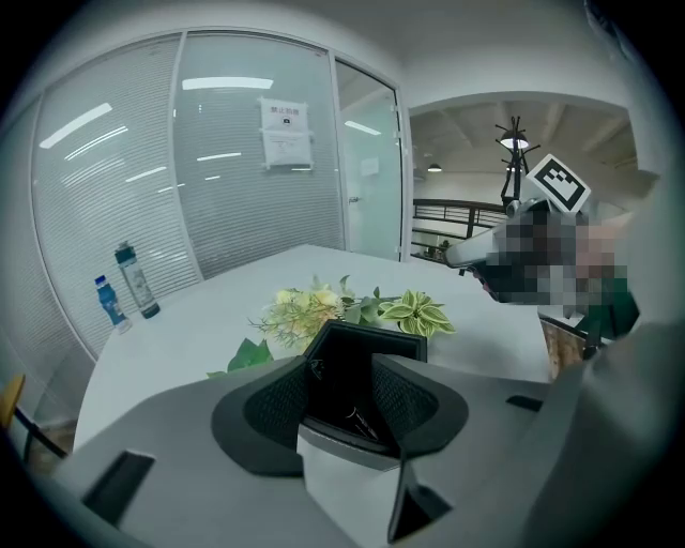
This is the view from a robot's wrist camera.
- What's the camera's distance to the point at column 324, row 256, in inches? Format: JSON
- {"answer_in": 27.5}
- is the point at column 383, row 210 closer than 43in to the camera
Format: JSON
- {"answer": false}
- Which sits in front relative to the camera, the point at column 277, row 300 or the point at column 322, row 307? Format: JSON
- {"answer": "point at column 322, row 307"}
